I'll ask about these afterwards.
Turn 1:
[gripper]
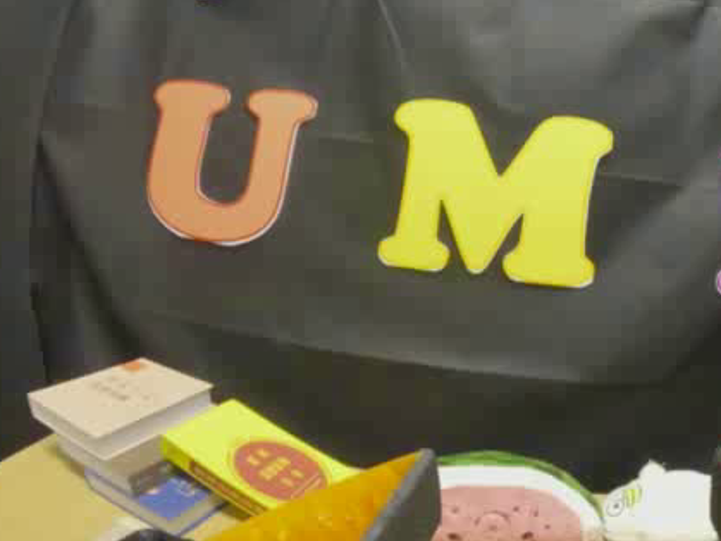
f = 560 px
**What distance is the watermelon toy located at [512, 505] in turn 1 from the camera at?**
60 cm.

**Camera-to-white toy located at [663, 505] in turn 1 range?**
55 cm.

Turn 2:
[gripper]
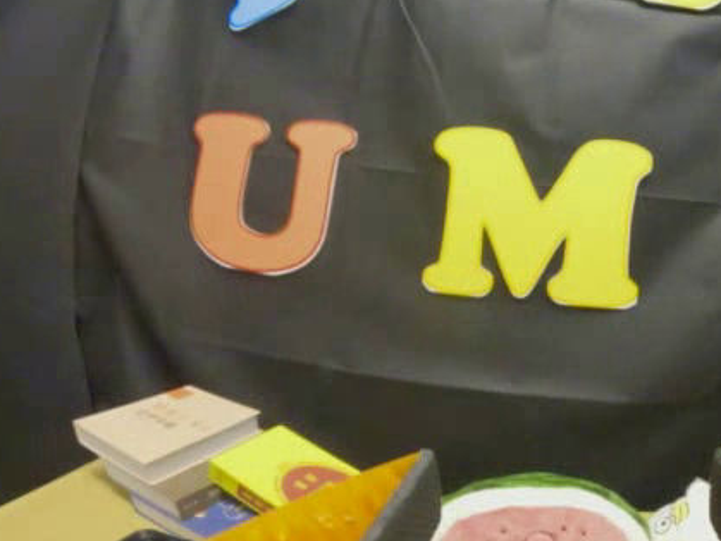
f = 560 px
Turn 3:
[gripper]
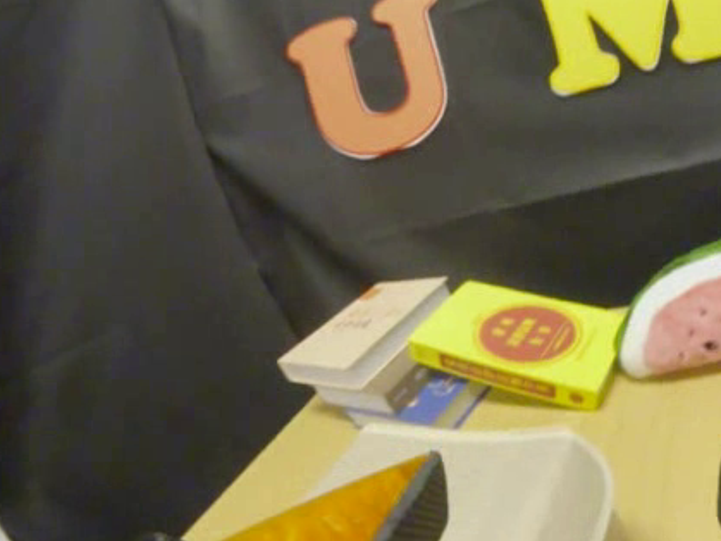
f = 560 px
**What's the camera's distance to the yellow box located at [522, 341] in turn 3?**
66 cm.

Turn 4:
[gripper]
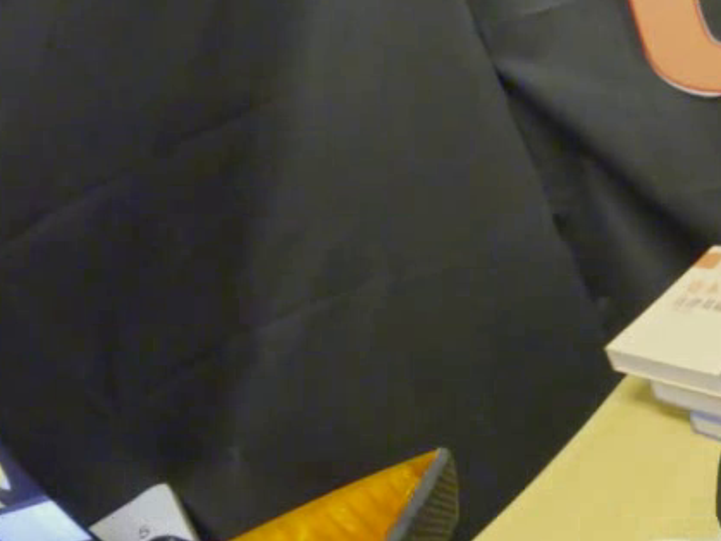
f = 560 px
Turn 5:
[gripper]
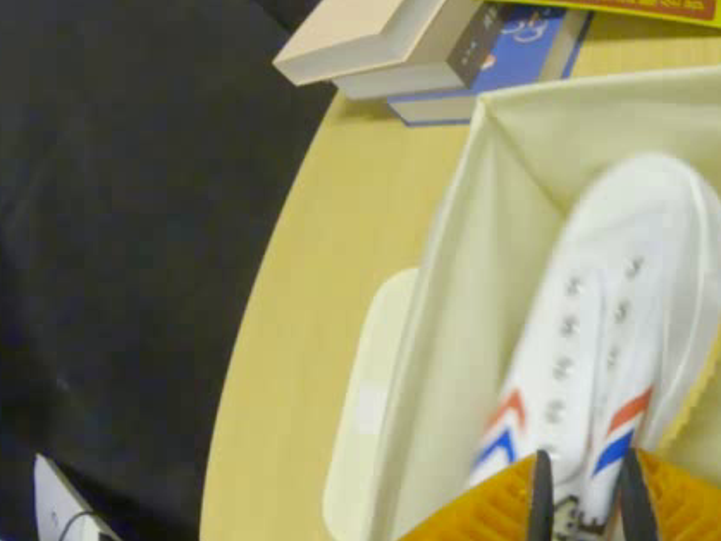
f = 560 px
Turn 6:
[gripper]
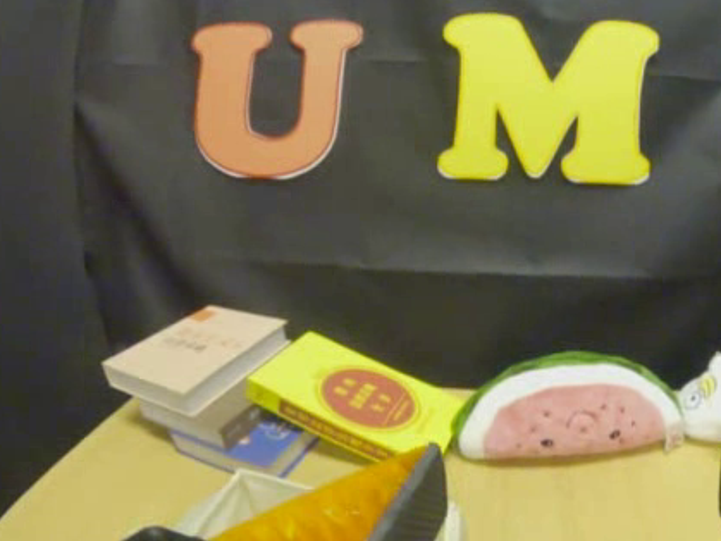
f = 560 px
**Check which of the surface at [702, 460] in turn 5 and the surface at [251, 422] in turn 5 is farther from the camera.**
The surface at [251, 422] in turn 5.

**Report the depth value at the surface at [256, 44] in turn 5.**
86 cm.

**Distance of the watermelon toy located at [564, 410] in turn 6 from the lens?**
63 cm.

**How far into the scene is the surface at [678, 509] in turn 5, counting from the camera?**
10 cm.

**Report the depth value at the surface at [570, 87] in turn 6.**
81 cm.

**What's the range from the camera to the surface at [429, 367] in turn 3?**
74 cm.

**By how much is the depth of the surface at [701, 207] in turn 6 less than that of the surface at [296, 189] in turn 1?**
17 cm.

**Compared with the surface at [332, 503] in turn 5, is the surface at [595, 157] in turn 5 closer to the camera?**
Yes.

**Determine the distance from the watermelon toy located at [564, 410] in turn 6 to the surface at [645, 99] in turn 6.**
58 cm.

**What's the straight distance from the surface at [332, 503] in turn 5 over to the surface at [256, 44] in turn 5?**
79 cm.

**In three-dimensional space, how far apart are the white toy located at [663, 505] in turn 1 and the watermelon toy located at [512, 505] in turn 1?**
19 cm.

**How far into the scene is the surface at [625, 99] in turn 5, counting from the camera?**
18 cm.

